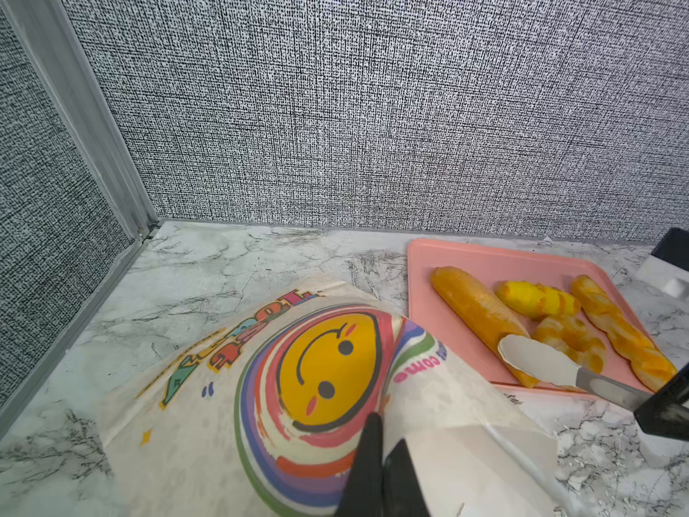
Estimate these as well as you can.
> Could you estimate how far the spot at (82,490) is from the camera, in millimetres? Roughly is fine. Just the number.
285
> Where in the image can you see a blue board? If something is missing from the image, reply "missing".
missing
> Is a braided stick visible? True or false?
true
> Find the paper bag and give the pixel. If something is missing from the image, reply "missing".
(311,380)
